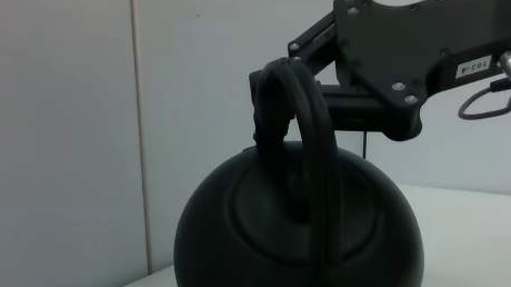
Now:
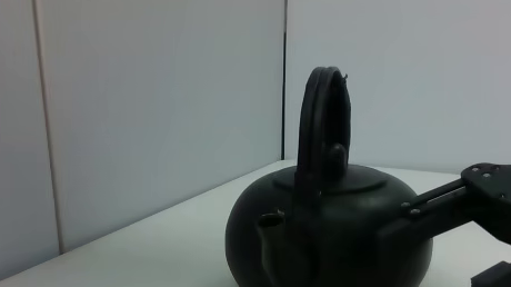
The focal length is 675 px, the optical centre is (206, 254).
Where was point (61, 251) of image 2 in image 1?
[150, 271]
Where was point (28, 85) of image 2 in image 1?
[125, 109]
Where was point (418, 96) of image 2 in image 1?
[510, 118]
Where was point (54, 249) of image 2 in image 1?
[143, 269]
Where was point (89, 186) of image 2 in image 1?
[177, 208]
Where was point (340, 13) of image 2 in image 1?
hidden
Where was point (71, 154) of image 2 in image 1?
[162, 176]
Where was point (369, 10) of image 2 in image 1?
hidden
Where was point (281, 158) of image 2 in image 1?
hidden
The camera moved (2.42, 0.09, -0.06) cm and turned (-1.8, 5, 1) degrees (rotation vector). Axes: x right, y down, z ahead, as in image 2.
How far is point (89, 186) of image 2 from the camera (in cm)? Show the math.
Same point in image 1: (177, 208)
Lens distortion: small
With the camera's turn undone = (177, 208) rotated by (1.8, -5, -1) degrees = (116, 187)
Parallax in x = 116 − 89 = 27 px
Pixels from centre = 116 − 206 = -90 px
Depth = (focal length × move right − pixels from centre × move ahead) ÷ parallax = (675 × 2.42 − (-90) × (-0.06)) ÷ 27 = (1633.5 − 5.4) ÷ 27 = 1628.1 ÷ 27 = 60.3 cm
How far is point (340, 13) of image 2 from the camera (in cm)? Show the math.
Same point in image 1: hidden, so can't triangulate
Depth ≈ 78.5 cm
